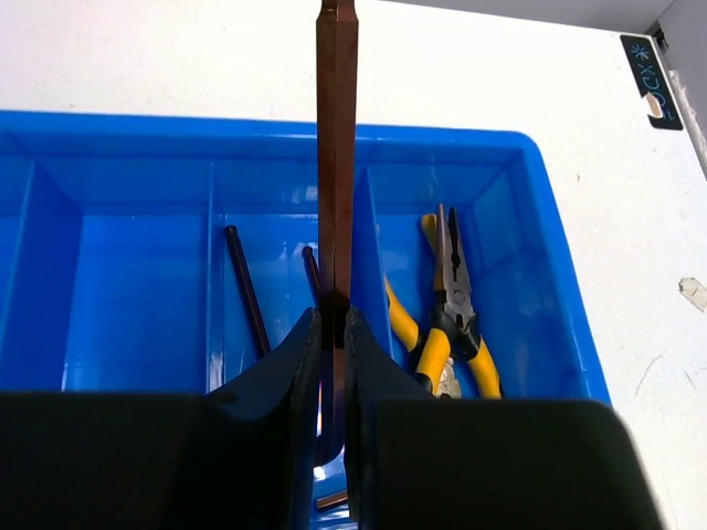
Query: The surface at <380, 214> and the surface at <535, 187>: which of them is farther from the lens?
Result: The surface at <380, 214>.
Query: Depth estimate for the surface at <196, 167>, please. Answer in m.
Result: 0.22 m.
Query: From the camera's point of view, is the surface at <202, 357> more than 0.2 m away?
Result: Yes.
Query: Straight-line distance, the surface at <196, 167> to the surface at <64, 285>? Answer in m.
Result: 0.10 m.
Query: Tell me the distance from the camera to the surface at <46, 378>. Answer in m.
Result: 0.21 m.
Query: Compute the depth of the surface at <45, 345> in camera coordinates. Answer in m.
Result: 0.21 m.
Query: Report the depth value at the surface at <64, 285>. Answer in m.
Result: 0.23 m.
